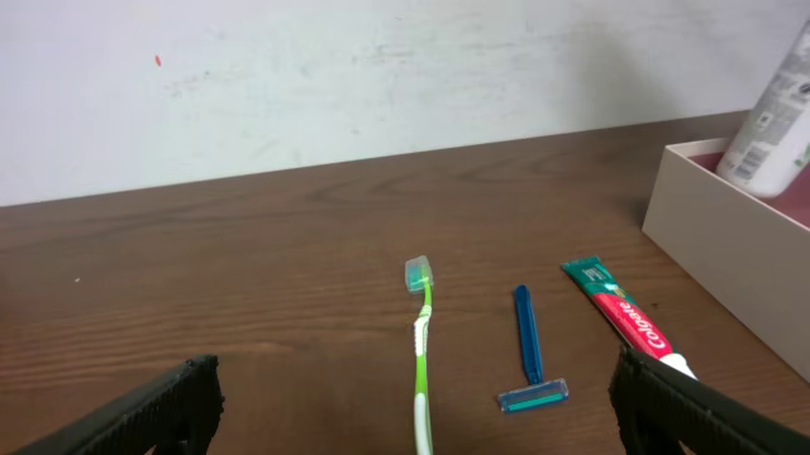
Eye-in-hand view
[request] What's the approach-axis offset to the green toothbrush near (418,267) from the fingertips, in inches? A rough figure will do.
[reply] roughly 10 inches
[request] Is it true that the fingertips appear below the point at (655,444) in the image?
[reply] no
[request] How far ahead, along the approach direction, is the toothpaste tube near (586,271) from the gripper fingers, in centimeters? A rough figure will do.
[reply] roughly 23 centimeters
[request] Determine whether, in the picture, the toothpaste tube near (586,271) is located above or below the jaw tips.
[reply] above
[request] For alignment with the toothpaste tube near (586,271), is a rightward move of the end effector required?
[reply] yes
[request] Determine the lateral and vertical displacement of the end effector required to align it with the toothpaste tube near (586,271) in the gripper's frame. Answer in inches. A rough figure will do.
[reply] right: 6 inches, down: 5 inches
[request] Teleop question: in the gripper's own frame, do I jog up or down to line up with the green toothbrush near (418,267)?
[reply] down
